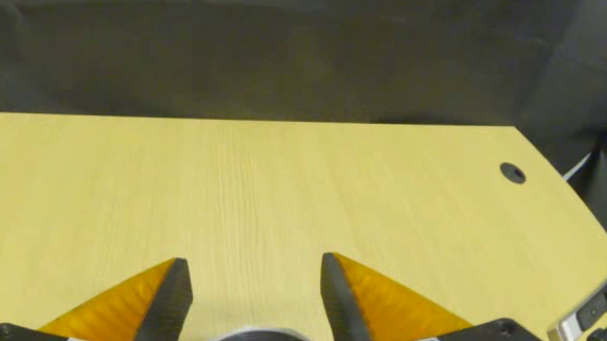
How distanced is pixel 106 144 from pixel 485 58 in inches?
27.30

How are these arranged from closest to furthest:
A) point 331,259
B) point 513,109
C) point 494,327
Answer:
point 494,327, point 331,259, point 513,109

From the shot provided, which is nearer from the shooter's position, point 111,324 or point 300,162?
point 111,324

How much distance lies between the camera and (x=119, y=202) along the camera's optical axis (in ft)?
1.199

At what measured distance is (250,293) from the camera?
1.057 ft

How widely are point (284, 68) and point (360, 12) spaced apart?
0.521 ft

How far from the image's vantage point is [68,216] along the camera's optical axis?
32.7 cm

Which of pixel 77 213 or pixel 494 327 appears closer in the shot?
pixel 494 327

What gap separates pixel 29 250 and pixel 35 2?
42.6 cm

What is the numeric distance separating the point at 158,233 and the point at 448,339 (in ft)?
1.110

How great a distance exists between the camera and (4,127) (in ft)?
1.357

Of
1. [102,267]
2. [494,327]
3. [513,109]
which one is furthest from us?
[513,109]

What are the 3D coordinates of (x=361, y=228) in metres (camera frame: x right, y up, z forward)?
(0.075, -0.084, 0.418)

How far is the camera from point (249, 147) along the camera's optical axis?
0.502m

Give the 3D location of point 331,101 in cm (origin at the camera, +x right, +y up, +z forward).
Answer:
(4.9, 13.3, 56.3)

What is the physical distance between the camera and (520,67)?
578 mm

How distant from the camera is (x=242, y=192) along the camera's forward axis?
0.426 meters

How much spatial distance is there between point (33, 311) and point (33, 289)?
0.030m

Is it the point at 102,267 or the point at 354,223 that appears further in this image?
the point at 354,223

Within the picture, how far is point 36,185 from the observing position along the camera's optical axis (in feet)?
1.128

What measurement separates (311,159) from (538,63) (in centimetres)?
57.3

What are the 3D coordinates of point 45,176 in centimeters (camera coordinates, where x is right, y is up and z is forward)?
(-34.8, -2.5, 36.1)

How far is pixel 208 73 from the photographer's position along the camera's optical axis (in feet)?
1.599
